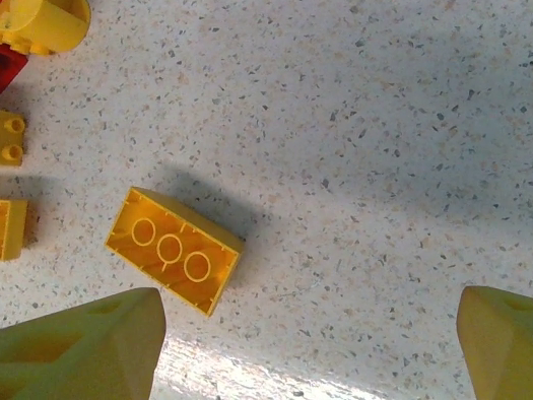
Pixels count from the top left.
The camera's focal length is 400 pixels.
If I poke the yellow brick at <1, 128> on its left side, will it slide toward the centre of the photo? yes
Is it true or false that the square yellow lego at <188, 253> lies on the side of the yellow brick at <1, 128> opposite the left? true
